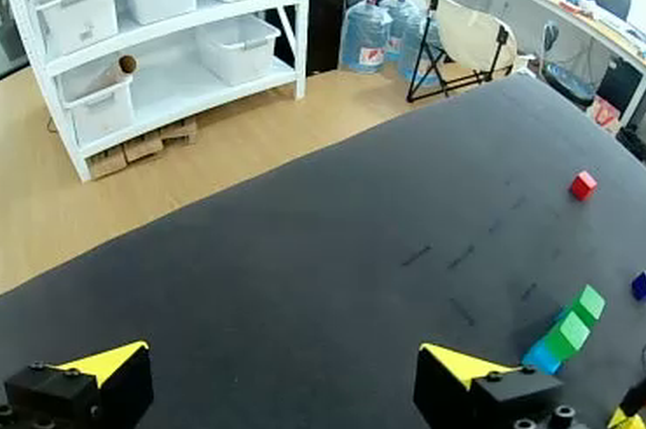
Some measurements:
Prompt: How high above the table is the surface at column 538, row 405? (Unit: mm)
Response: 236

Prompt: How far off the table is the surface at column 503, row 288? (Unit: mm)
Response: 0

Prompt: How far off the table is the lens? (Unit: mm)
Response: 308

